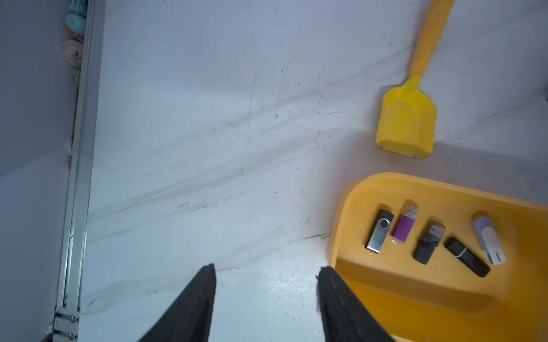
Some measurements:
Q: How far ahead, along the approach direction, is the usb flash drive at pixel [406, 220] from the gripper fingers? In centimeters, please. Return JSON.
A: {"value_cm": 13.5}
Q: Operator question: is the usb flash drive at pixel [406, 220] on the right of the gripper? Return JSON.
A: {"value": true}
